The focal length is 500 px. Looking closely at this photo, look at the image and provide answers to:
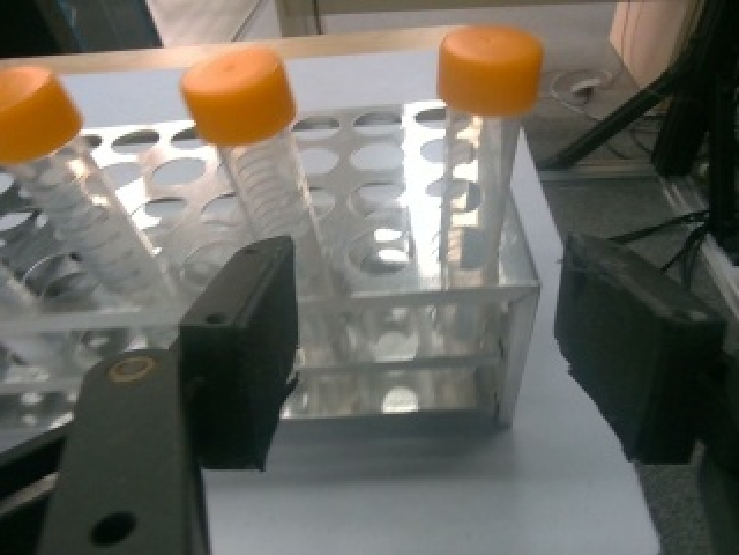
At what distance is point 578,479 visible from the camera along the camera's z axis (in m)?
0.161

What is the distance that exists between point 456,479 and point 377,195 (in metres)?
0.097

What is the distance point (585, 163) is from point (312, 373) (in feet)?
4.782

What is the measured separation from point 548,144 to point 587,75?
51.3cm

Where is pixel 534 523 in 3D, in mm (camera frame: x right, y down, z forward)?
(52, 77, 154)

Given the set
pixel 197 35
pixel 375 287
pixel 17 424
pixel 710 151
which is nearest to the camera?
pixel 375 287

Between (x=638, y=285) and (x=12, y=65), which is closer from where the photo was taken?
(x=638, y=285)

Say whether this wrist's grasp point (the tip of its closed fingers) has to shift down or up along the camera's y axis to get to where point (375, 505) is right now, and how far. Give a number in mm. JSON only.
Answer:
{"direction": "down", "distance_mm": 68}

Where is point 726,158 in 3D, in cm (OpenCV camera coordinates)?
(84.0, -28.0, 113.7)

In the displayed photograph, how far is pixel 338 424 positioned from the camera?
0.609 feet

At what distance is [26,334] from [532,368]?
167mm

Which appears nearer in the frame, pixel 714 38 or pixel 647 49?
pixel 714 38

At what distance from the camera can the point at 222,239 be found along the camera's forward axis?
0.150 m

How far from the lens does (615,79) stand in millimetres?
1749

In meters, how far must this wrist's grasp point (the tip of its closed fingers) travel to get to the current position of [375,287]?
0.024

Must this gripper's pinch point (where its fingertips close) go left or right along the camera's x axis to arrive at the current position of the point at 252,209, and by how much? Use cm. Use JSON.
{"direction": "left", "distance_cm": 4.1}

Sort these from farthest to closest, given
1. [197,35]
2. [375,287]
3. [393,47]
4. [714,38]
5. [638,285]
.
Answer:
1. [197,35]
2. [714,38]
3. [393,47]
4. [375,287]
5. [638,285]

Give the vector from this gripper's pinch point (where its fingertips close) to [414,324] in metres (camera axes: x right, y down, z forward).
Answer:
(0.000, 0.008, 0.041)

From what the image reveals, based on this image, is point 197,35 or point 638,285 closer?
point 638,285

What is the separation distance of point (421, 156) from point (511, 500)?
0.385 ft

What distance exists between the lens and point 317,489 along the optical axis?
17.0 cm

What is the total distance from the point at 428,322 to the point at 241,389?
86 millimetres

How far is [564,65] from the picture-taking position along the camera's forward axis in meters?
1.857

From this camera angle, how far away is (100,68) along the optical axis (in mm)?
494

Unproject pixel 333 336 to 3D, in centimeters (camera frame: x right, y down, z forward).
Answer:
(-1.0, 1.7, 14.5)

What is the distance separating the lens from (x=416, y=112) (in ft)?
0.625

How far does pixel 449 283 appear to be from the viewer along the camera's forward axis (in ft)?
0.426
